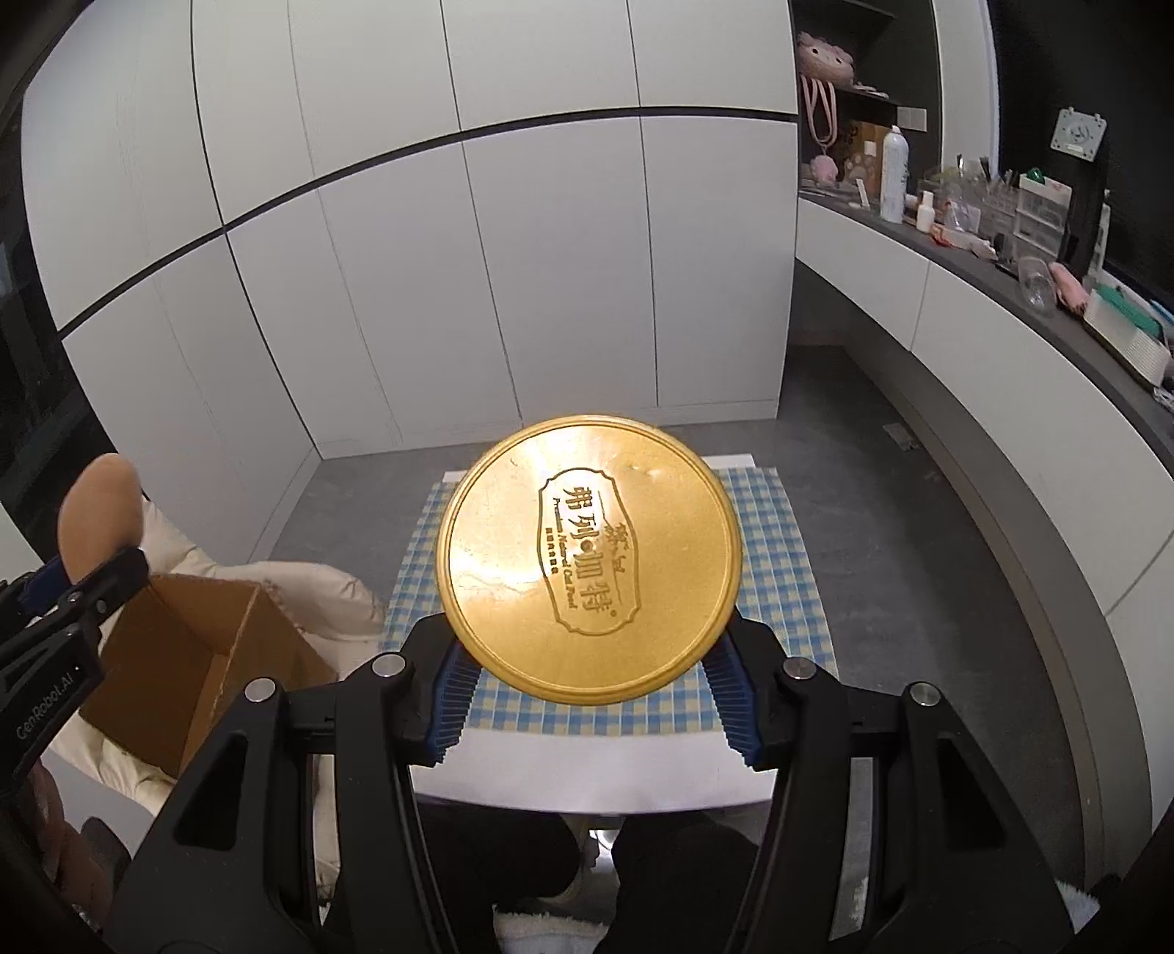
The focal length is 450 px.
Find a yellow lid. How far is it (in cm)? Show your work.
Position in the image: (588, 548)
Opposite edges: (436, 559), (740, 559)
Span in pixels = 740 - 436 = 304 px
Actual span ≈ 5.9 cm
Distance from the camera = focal length * actual span / span in pixels = 450 * 5.9 / 304 = 8.7 cm
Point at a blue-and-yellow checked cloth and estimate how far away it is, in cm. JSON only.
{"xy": [780, 594], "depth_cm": 53.6}
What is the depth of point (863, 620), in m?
0.91
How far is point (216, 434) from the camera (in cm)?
105.6
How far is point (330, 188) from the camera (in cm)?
97.5
